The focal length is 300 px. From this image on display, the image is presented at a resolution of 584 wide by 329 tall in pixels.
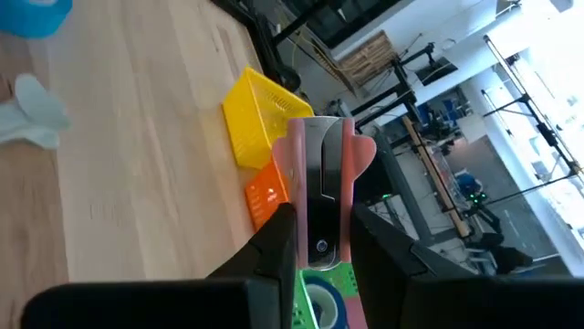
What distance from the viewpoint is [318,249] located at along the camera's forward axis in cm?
10.4

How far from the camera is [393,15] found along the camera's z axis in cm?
375.3

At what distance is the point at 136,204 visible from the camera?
0.218 metres

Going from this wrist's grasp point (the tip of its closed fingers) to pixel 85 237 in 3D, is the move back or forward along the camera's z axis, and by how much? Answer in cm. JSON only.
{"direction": "forward", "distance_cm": 7.2}

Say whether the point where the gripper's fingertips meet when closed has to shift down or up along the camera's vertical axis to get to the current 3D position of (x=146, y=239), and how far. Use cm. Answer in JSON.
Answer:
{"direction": "down", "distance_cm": 3.6}

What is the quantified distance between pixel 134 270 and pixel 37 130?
0.104 metres

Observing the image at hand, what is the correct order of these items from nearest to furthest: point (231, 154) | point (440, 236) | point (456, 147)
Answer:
point (231, 154) < point (440, 236) < point (456, 147)

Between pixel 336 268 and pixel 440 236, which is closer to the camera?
pixel 336 268

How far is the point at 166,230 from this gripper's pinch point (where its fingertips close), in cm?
16.8

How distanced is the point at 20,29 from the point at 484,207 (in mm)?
3256

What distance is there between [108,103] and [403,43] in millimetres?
4466

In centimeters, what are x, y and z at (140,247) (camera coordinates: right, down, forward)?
(-11.1, 5.8, 20.6)

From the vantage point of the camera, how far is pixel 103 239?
7.43 inches

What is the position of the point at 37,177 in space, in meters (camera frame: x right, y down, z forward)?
(-0.156, 0.008, 0.175)

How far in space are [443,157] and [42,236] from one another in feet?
10.705

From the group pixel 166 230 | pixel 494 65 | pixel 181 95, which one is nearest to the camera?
pixel 166 230

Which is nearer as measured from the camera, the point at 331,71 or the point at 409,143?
the point at 409,143

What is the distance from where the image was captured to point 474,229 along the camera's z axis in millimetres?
2702

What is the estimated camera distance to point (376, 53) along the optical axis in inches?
156.84

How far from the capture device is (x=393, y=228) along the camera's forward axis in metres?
0.084

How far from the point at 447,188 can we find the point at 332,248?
282.3 cm

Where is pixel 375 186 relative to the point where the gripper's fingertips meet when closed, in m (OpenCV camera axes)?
(0.659, 0.172, 2.457)

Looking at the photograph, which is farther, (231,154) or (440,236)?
(440,236)

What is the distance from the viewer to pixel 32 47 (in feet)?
0.679

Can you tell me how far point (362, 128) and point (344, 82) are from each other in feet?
2.906

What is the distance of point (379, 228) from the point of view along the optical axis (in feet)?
0.272

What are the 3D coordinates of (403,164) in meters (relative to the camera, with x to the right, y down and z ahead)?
(1.057, -0.009, 2.961)
